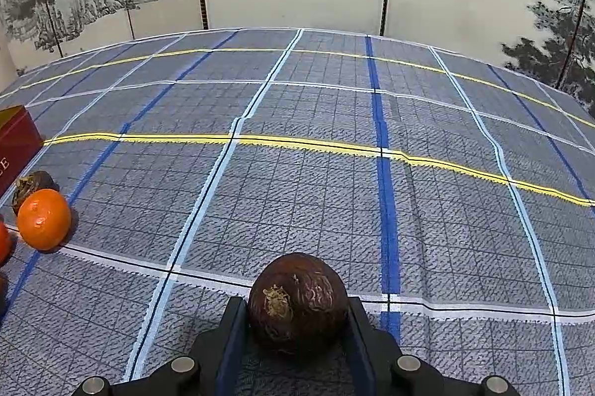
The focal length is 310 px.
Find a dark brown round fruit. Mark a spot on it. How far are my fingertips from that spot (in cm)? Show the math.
Where the fingertips would meet: at (294, 312), depth: about 12.9 cm
Dark brown round fruit: at (298, 311), depth: about 9.9 cm
Forward = object depth - fingertip depth = 9.9 - 12.9 = -3.0 cm
Right of the fingertips: about 0.1 cm
Down from the fingertips: about -0.9 cm
Distance = sqrt(forward^2 + right^2 + down^2) = sqrt((-3.0)^2 + 0.1^2 + (-0.9)^2) = 3.1 cm
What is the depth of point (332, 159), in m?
0.192
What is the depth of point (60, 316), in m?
0.121
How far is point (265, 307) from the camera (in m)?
0.102
